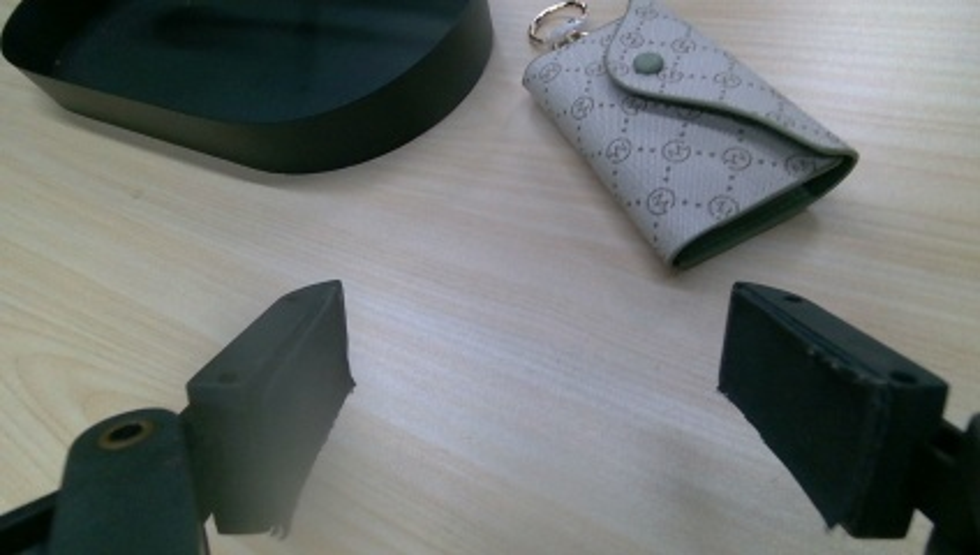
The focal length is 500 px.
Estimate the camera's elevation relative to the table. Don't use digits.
Fifteen centimetres
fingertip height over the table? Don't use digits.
Five centimetres
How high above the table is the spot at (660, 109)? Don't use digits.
Two centimetres
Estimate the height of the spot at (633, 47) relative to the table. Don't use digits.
Three centimetres
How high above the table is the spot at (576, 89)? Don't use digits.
Two centimetres
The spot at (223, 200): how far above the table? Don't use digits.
Zero centimetres
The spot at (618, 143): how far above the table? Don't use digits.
Two centimetres
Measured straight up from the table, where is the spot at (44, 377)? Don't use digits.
Zero centimetres
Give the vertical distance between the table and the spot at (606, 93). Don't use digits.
Two centimetres
